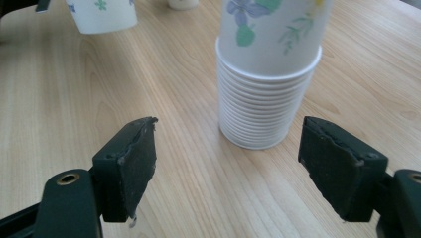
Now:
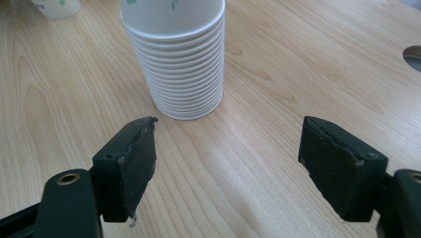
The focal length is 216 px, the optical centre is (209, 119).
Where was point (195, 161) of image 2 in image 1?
[265, 193]
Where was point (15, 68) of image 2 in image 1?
[88, 84]
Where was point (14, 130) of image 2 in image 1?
[88, 144]
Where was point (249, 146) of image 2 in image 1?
hidden
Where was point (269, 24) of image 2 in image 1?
[331, 53]
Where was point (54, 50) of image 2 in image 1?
[121, 68]
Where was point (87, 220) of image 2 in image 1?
on the gripper
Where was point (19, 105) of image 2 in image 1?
[92, 120]
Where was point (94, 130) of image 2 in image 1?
[163, 151]
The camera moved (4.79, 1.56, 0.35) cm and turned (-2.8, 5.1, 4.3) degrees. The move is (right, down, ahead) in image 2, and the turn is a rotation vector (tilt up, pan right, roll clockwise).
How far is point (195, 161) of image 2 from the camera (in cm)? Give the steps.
Same point in image 1: (265, 193)
Lens distortion: small
Corrected for the turn = (265, 193) rotated by (2.8, -5.1, -4.3) degrees = (249, 177)
Shift in x = 249 - 195 = 54 px
Pixels from centre = 249 - 209 = 40 px
Depth = (focal length * move right - pixels from centre * move ahead) / shift = (216 * 4.79 - 40 * 0.35) / 54 = (1034.64 - 14) / 54 = 1020.64 / 54 = 18.9 cm
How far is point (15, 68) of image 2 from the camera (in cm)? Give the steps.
Same point in image 1: (88, 84)
Lens distortion: small
Corrected for the turn = (88, 84) rotated by (2.8, -5.1, -4.3) degrees = (57, 81)
Shift in x = 57 - 15 = 42 px
Pixels from centre = 57 - 209 = -152 px
Depth = (focal length * move right - pixels from centre * move ahead) / shift = (216 * 4.79 - (-152) * 0.35) / 42 = (1034.64 - (-53.2)) / 42 = 1087.84 / 42 = 25.9 cm
